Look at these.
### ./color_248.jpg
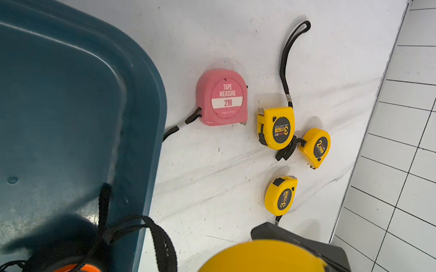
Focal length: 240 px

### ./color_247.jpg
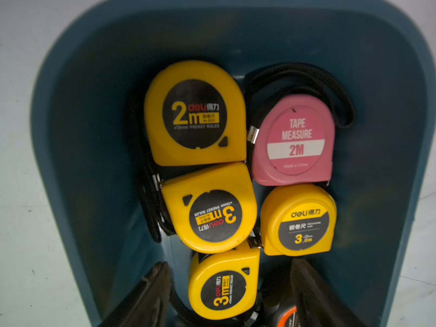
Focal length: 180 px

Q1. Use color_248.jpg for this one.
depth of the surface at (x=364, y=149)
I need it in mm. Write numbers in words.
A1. five hundred eighty-nine millimetres

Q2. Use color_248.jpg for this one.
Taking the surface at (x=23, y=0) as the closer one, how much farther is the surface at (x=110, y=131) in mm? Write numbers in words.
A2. ninety-three millimetres

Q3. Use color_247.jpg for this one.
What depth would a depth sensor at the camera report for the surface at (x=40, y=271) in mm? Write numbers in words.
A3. one hundred forty-seven millimetres

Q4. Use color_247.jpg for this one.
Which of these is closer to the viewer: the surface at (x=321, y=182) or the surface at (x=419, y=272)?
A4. the surface at (x=321, y=182)

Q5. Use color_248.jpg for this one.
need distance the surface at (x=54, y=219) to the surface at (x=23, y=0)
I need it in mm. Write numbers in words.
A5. one hundred sixty-seven millimetres

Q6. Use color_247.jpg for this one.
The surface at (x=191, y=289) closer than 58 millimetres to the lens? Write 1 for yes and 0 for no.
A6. 0

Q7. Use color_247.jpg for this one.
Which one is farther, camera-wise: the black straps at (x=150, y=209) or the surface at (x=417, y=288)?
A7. the surface at (x=417, y=288)

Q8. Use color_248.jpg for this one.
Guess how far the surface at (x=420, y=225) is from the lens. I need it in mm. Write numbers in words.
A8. four hundred seventy-four millimetres

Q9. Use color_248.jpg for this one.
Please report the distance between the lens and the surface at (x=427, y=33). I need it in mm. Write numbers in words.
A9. five hundred six millimetres

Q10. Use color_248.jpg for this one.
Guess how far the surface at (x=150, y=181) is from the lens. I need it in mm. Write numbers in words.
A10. two hundred three millimetres

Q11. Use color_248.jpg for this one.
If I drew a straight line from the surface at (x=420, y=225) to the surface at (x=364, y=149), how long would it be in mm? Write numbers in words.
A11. two hundred seven millimetres

